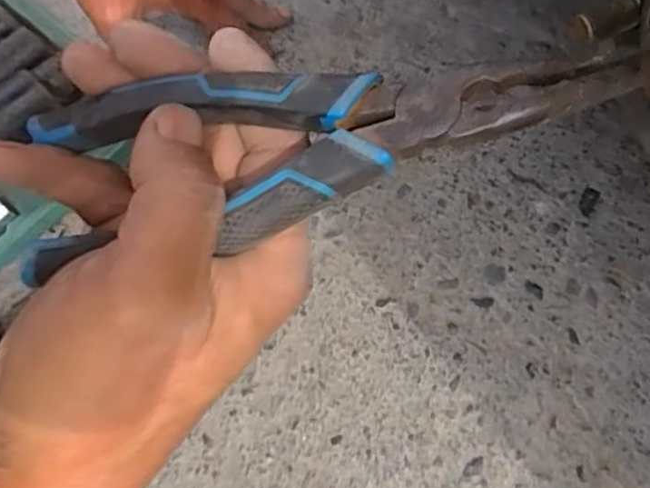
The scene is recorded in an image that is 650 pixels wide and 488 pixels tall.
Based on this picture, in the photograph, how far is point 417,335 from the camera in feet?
1.375

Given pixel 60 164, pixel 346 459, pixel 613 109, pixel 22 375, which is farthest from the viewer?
pixel 613 109

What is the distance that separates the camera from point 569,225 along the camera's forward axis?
42.3cm

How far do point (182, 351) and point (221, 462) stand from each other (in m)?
0.254

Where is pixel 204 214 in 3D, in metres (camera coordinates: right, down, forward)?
(-0.031, -0.009, 0.187)

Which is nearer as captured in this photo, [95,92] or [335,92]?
[335,92]

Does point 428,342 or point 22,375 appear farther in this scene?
point 428,342

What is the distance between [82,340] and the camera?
0.579ft

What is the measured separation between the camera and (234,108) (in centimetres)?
21.0

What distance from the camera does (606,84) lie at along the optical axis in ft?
0.590

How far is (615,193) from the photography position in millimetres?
423

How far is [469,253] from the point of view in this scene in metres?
0.433

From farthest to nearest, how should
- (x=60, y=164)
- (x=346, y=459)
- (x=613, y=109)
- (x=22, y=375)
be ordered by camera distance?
(x=613, y=109), (x=346, y=459), (x=60, y=164), (x=22, y=375)

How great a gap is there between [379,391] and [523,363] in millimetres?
90

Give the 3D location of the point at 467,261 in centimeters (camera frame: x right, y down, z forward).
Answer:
(9.7, 1.1, 43.1)

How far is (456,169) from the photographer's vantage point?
45.4 cm

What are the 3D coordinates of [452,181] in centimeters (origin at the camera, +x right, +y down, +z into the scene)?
(9.1, -4.4, 45.2)

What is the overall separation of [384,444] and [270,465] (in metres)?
0.068

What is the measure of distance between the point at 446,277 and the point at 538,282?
6.1cm

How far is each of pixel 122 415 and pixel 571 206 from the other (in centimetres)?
33.2

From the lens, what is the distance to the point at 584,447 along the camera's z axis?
0.377 meters

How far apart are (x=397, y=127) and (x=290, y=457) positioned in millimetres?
272
